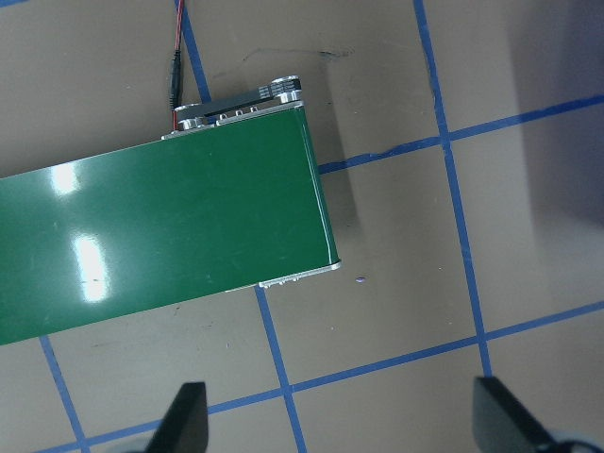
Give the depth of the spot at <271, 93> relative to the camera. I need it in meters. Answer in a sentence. The spot at <271, 93> sits 0.393 m from the camera.
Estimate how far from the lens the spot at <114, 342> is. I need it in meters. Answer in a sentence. The spot at <114, 342> sits 0.490 m from the camera.
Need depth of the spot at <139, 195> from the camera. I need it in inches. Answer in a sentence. Along the camera's viewing axis, the spot at <139, 195> is 15.8 in out.
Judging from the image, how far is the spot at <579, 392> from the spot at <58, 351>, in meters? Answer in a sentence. A straight line from the spot at <579, 392> to the spot at <58, 351> would be 0.625 m long.
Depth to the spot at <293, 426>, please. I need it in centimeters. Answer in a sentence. Relative to the camera, the spot at <293, 426> sits at a depth of 52.3 cm.
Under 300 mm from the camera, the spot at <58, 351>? No.
